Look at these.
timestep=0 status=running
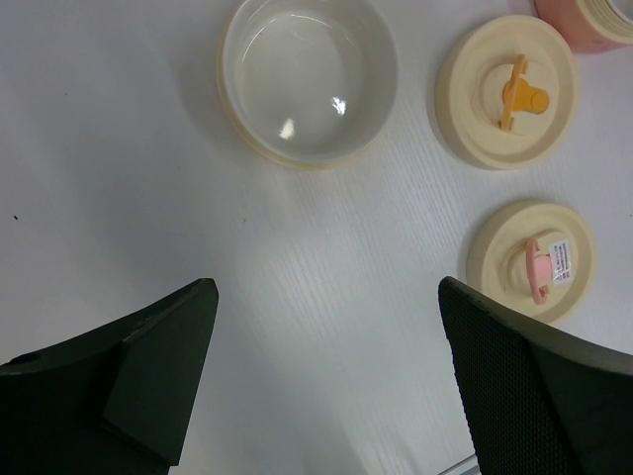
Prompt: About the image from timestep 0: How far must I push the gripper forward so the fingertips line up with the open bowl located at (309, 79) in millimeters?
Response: 180

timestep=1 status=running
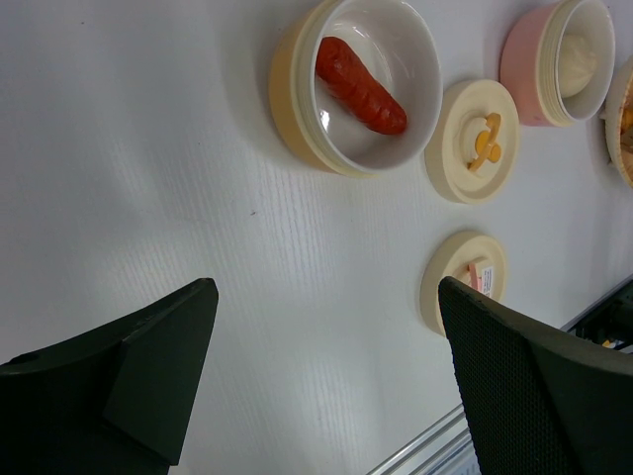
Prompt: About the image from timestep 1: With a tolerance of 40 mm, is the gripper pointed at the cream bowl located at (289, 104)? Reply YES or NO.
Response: YES

